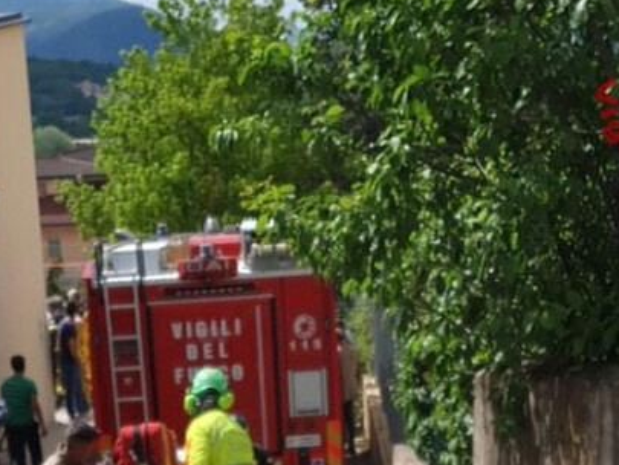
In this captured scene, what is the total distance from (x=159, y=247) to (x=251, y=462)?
5564 mm

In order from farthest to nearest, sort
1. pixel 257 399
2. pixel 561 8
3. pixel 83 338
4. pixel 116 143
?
pixel 116 143 > pixel 83 338 > pixel 257 399 > pixel 561 8

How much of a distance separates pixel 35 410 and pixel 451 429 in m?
8.46

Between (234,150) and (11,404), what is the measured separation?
10195 mm

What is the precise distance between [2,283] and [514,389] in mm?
14631

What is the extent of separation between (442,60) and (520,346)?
1210 mm

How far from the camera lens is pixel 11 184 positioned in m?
21.3

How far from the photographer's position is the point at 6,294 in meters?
21.1

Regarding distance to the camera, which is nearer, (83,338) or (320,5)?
(320,5)

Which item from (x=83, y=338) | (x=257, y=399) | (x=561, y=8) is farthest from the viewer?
(x=83, y=338)

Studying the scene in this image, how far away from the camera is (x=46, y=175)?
77804 mm

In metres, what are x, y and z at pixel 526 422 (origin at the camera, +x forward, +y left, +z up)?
(7.10, -0.94, -0.83)

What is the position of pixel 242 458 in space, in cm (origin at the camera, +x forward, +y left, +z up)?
(979, 40, -136)

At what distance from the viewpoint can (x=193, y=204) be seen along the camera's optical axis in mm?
24929

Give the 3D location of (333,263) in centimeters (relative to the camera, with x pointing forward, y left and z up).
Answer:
(689, -10, -13)

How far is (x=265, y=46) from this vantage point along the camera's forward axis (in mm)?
7085

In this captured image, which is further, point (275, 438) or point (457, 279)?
point (275, 438)

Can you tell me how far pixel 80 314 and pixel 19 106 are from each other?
13.5 ft

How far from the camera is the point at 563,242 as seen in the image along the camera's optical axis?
21.9 ft

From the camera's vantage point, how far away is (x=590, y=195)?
6629 mm

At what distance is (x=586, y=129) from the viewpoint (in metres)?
6.54

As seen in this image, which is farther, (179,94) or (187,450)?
(179,94)

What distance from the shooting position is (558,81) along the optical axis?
6.47m
